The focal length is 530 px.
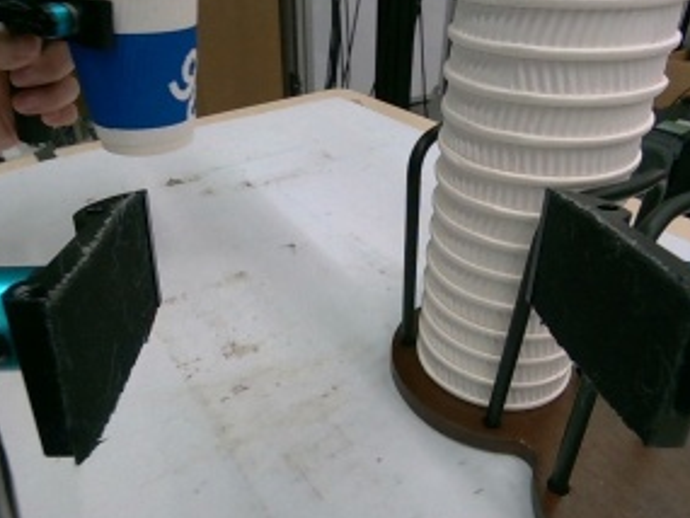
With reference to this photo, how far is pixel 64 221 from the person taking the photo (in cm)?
43.0

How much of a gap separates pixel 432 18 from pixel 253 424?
7.697 ft

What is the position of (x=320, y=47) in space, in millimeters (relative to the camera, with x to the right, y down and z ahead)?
(-99, -840, 2070)

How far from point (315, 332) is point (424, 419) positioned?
8.6 cm

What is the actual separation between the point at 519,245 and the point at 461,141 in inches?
1.81

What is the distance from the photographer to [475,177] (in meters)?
0.21

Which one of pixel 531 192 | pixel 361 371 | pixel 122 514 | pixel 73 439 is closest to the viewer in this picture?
pixel 73 439

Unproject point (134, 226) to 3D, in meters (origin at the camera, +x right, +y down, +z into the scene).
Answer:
(-0.039, -0.006, 0.095)

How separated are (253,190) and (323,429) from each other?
0.903 ft

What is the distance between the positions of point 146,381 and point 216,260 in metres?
0.12

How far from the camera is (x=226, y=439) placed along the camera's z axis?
0.833 ft

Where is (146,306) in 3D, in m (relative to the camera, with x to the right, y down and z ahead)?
(-0.040, 0.009, 0.102)

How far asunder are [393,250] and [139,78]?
21.3cm

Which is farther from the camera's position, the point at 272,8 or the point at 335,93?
the point at 272,8

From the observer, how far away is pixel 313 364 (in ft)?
0.98

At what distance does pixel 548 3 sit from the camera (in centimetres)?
16.4

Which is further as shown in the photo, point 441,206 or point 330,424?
point 330,424

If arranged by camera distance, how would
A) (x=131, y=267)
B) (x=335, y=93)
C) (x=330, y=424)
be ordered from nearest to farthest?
(x=131, y=267), (x=330, y=424), (x=335, y=93)

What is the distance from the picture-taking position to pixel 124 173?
1.682ft

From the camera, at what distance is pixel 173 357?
300 millimetres

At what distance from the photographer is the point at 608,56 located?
0.17m

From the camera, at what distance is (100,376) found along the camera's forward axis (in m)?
0.08

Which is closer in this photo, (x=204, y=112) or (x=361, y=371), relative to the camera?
(x=361, y=371)
